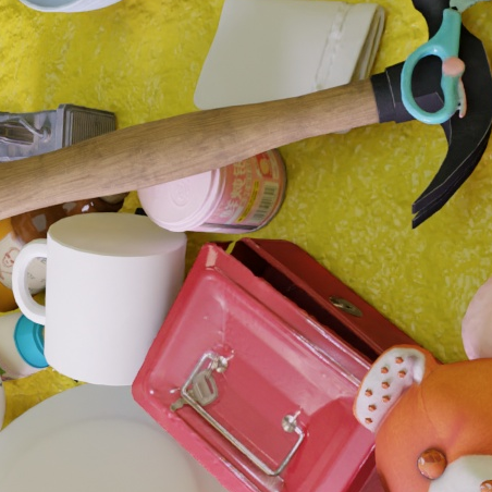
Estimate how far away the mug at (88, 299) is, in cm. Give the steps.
Edges: (11, 286), (181, 286)
Actual size across the line of sight ≈ 11.5 cm
Size in the image = 181 - 11 = 170 px
Focal length ≈ 1000 px
Depth = focal length × actual size / size in the image = 1000 × 11.5 / 170 = 67.6 cm
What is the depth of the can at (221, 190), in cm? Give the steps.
Edges: (148, 216), (287, 175)
Actual size across the line of sight ≈ 9.2 cm
Size in the image = √((287 - 148)² + (216 - 175)²) = 145 px
Depth = focal length × actual size / size in the image = 1000 × 9.2 / 145 = 63.4 cm
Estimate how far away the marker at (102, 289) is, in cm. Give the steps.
Edges: (114, 213), (107, 385)
Actual size across the line of sight ≈ 12.7 cm
Size in the image = √((114 - 107)² + (385 - 213)²) = 172 px
Depth = focal length × actual size / size in the image = 1000 × 12.7 / 172 = 73.8 cm
